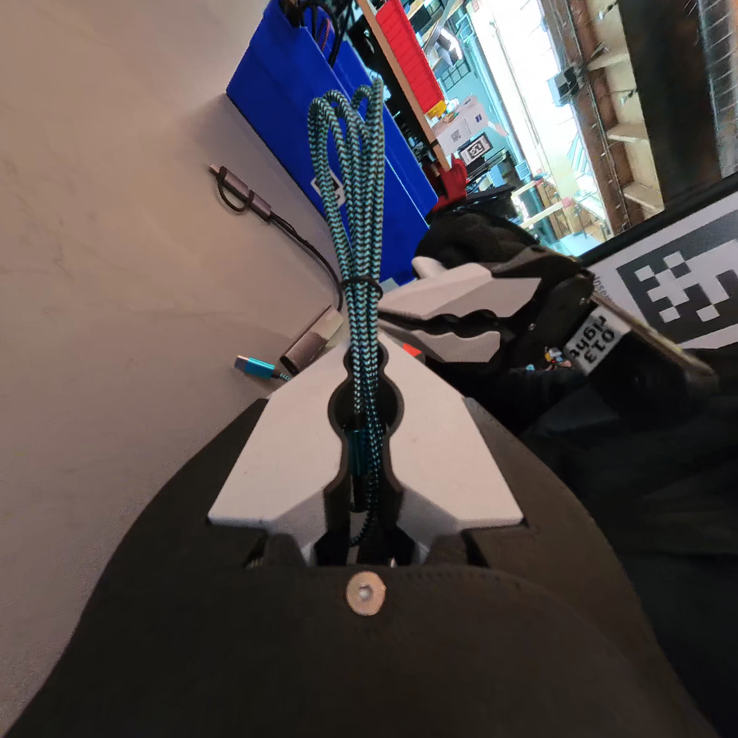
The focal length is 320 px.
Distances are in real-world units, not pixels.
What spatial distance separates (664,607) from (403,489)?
0.771 feet

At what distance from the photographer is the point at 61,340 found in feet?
0.473

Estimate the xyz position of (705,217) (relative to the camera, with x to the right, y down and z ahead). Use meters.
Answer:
(0.498, -0.224, 0.480)

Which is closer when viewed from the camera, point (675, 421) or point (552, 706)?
point (552, 706)

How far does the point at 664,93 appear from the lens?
301.0 cm

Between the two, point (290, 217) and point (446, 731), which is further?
point (290, 217)

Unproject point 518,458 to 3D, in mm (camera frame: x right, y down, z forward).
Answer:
(35, 21, 76)

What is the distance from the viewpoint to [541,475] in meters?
0.072

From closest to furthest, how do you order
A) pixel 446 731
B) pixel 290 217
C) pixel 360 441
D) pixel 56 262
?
pixel 446 731, pixel 360 441, pixel 56 262, pixel 290 217

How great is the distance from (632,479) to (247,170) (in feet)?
1.429

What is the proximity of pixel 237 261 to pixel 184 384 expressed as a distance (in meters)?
0.119

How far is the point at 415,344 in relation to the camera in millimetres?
181

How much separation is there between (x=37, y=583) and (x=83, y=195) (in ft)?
0.616

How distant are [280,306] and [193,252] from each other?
0.074 meters

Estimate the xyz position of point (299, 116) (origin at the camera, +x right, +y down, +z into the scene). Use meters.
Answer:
(-0.072, -0.259, 0.331)

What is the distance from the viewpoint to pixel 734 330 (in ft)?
1.543

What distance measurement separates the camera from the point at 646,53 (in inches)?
115.80

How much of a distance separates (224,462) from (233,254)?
0.727 feet

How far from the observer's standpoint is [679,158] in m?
3.226

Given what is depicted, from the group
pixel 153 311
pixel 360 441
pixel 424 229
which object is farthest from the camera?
pixel 424 229

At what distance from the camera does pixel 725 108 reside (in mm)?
2679

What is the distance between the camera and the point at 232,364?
21.2cm

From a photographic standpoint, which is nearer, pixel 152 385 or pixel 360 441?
pixel 360 441
